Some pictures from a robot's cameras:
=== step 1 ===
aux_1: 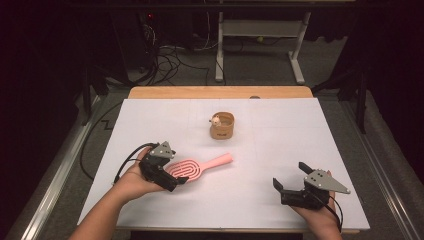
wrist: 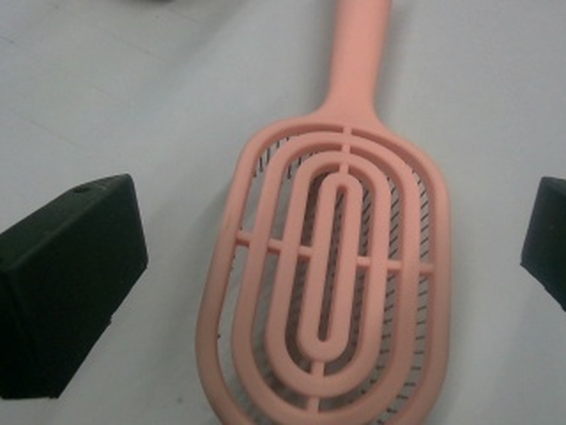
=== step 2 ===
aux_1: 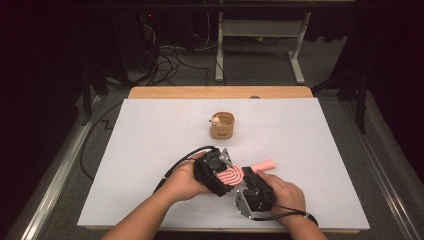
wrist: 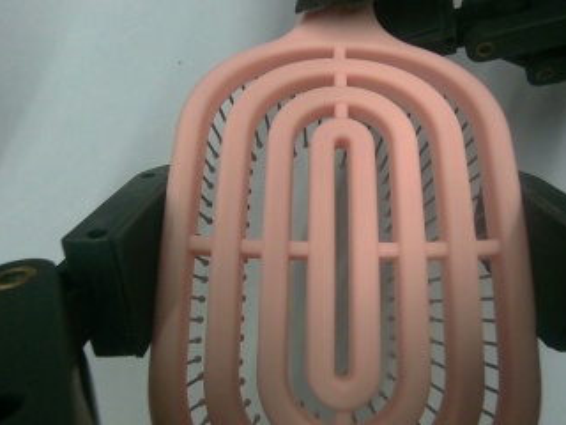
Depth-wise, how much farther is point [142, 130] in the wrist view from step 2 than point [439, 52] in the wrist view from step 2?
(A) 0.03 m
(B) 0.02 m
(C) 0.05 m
(C)
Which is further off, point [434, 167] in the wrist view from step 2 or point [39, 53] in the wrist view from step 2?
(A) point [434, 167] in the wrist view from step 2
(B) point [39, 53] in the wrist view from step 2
(B)
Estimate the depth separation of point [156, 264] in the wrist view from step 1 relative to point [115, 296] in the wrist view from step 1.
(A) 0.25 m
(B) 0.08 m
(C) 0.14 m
(B)
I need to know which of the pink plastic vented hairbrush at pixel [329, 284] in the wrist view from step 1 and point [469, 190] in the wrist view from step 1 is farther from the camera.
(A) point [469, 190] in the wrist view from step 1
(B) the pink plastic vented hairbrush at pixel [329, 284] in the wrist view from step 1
(A)
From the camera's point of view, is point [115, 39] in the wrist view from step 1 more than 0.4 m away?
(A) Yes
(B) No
(B)
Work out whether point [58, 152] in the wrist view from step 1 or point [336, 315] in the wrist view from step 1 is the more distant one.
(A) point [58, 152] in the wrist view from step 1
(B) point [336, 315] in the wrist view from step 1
(A)
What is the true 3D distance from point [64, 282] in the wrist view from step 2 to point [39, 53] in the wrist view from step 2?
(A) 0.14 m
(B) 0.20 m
(A)
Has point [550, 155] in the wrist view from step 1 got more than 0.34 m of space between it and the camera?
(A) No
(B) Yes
(A)
